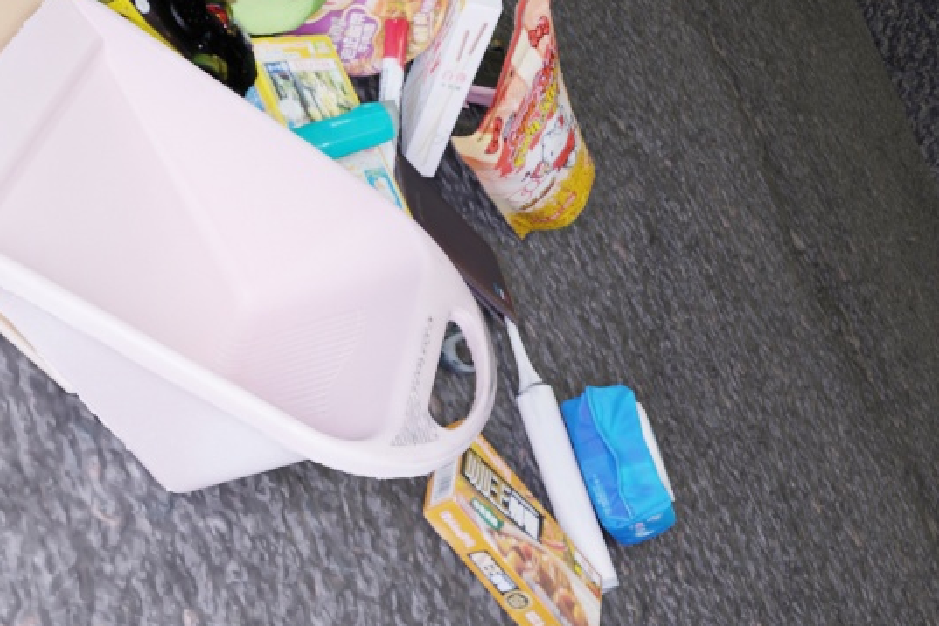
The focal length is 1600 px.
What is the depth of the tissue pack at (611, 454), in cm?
108.8
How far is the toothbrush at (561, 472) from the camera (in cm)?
108.6
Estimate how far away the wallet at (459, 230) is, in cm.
108.7
